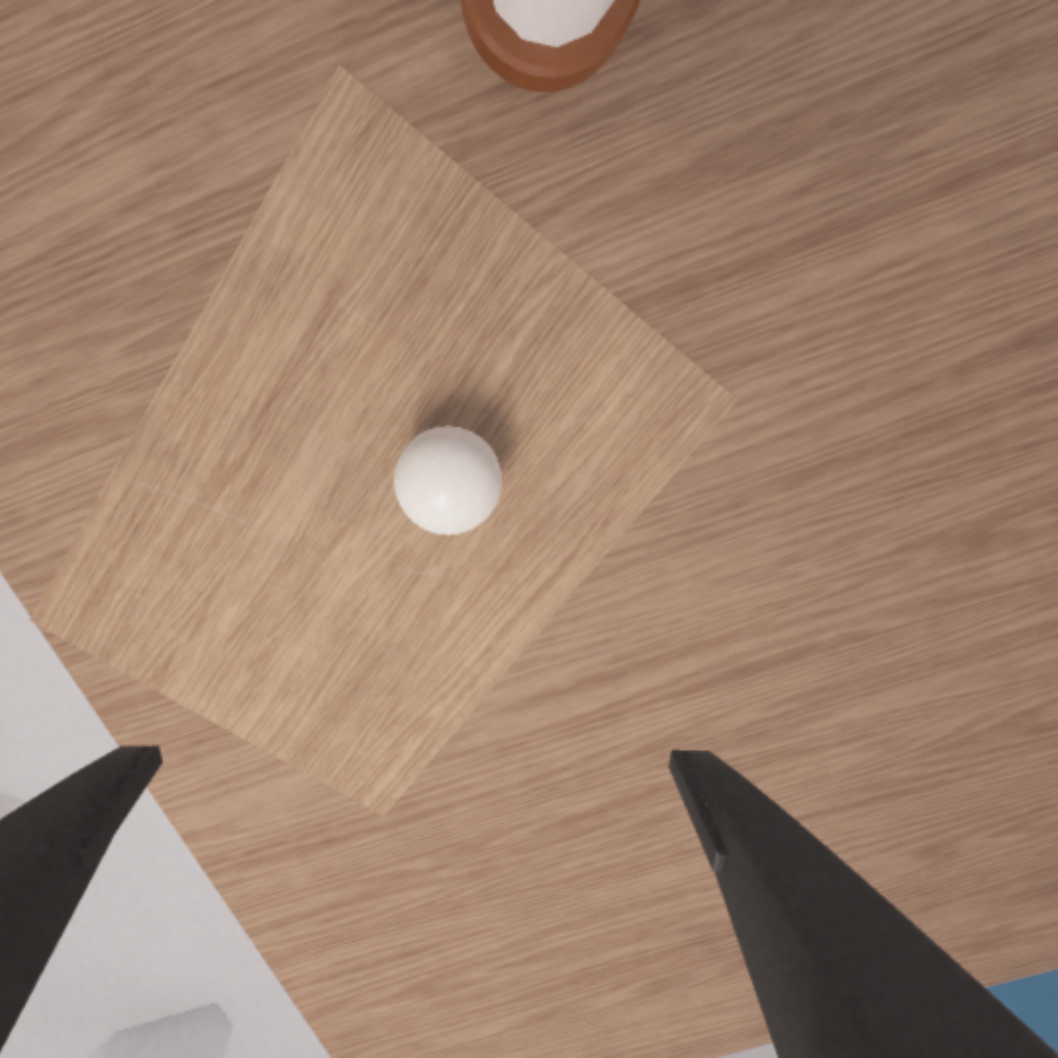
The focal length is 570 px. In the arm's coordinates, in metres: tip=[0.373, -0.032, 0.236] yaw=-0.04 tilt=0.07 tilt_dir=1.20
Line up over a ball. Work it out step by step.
Ball: pixel (447, 480)
Going straight down, the gripper lands at: (441, 492)
Offset right in the image ~ 0.004 m
Offset up in the image ~ 0.006 m
Image right, in the arm's axes = (cos(yaw), sin(yaw)) = (cos(-0.04), sin(-0.04)) = (0.999, -0.040)
Image up, in the arm's axes = (-sin(yaw), cos(yaw)) = (0.040, 0.999)
Move = offset right * image right + offset up * image up = 0.004 * (0.999, -0.040) + 0.006 * (0.040, 0.999) = (0.004, 0.006) m
Goal = tip + move = (0.373, -0.032) + (0.004, 0.006) = (0.377, -0.026) m
Length of the move = sqrt(0.004**2 + 0.006**2) = 0.007 m
Lined up already (within 0.02 m)? 0.007 < 0.02, so yes
